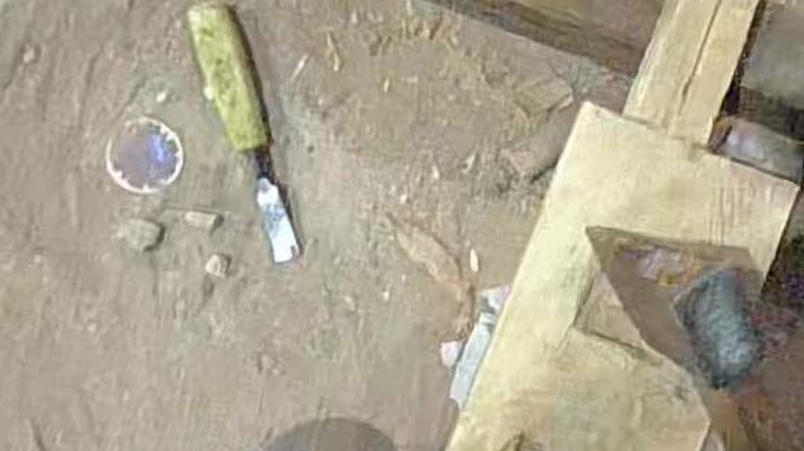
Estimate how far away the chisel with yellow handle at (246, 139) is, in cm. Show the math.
Edges: (209, 1), (276, 263)
Real size ≈ 19.3 cm
Size in the image = √((276 - 209)² + (263 - 1)²) = 270 px
Focal length ≈ 840 px
Depth = focal length × real size / size in the image = 840 × 19.3 / 270 = 60.0 cm
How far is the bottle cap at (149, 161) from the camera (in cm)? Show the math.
Edges: (104, 156), (184, 156)
Real size ≈ 5.9 cm
Size in the image = 184 - 104 = 80 px
Depth = focal length × real size / size in the image = 840 × 5.9 / 80 = 62.0 cm
